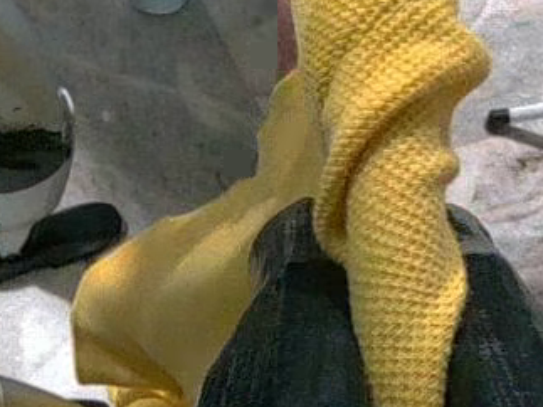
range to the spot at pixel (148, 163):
0.919 meters
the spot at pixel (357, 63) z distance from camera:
0.068 meters
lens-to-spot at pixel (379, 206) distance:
0.063 meters
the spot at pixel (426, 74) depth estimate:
0.064 meters
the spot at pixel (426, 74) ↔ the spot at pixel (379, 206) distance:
0.013 meters
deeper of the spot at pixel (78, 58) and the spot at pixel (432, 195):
the spot at pixel (78, 58)
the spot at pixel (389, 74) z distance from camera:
0.065 meters
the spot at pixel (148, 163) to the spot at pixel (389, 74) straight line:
0.871 meters
